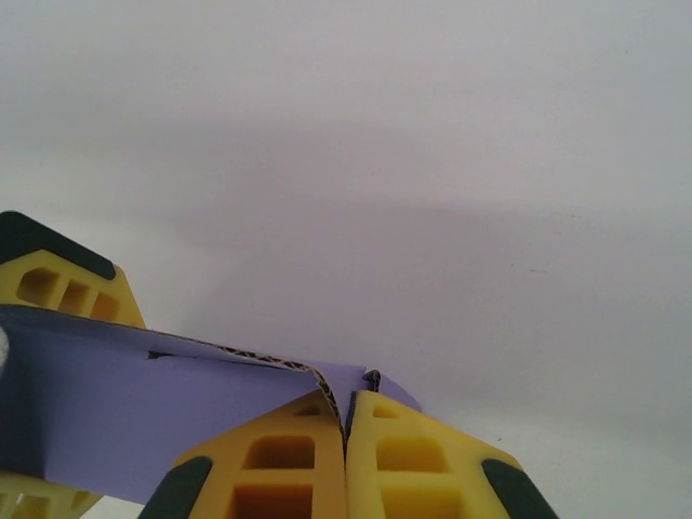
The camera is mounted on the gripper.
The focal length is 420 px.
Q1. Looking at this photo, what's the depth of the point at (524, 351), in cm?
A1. 20 centimeters

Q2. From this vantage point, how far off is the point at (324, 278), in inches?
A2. 9 inches

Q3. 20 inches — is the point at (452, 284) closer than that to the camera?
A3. yes

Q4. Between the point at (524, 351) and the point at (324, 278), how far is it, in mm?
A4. 109 millimeters

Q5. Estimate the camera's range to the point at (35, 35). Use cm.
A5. 42 centimeters

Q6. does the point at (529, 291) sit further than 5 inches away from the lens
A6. yes

